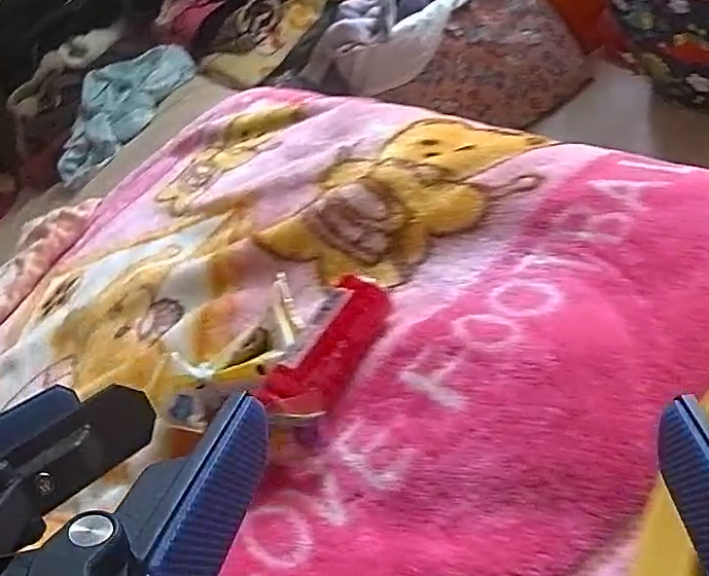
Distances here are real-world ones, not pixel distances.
Input: need distance the point at (x=669, y=30) to the point at (x=122, y=83)
Output: 1.27 m
Input: Need the closer of the point at (x=261, y=502) and the point at (x=318, y=64) to the camera.
Output: the point at (x=261, y=502)
Input: Which is farther out, the point at (x=669, y=30) or the point at (x=107, y=451)?
Output: the point at (x=669, y=30)
Input: So which is further, the point at (x=314, y=10) or the point at (x=599, y=110)?
Output: the point at (x=314, y=10)
Input: I'd like the distance from the camera to the point at (x=122, y=83).
Output: 1.47 m
